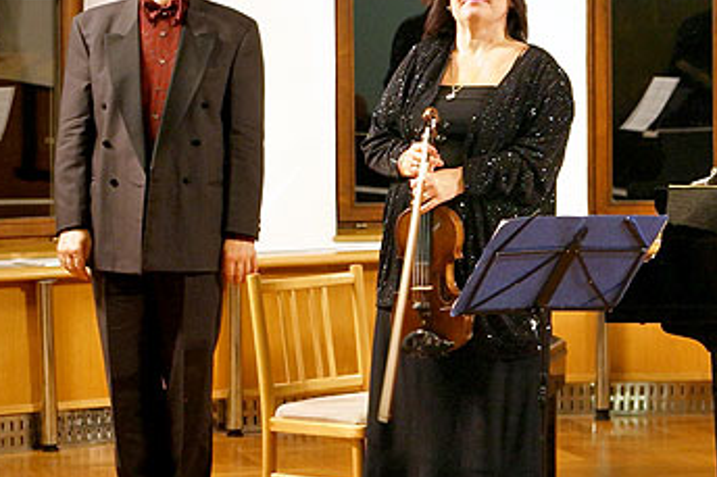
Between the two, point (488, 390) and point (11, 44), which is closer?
point (488, 390)

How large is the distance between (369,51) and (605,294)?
3.99m

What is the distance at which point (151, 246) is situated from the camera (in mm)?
5377

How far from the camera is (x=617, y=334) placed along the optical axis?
7936 millimetres

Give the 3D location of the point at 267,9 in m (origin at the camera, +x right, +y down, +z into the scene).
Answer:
(-0.34, -0.87, 7.73)

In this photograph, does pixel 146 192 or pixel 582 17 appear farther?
pixel 582 17

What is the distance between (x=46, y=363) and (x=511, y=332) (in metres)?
3.17

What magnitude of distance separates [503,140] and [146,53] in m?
1.33

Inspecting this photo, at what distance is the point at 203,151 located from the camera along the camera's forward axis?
5446mm

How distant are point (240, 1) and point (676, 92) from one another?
1835 mm

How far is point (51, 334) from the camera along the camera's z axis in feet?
24.0

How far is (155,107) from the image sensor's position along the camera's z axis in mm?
5463

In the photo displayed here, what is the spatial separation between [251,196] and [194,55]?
0.41m

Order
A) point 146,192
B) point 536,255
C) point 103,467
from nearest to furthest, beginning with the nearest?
point 536,255, point 146,192, point 103,467

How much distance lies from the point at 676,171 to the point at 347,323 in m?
1.53

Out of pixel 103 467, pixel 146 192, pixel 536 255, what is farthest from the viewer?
pixel 103 467

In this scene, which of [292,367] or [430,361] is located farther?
[292,367]

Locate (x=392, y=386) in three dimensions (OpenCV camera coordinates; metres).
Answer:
(0.08, 0.33, 4.48)

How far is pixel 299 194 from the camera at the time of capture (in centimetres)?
786

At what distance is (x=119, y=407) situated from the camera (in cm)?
548

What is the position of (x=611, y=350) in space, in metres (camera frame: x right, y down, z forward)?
(0.99, 0.44, 7.93)

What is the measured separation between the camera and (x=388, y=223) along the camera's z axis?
15.3 ft

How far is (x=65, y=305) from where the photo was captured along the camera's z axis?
746 cm
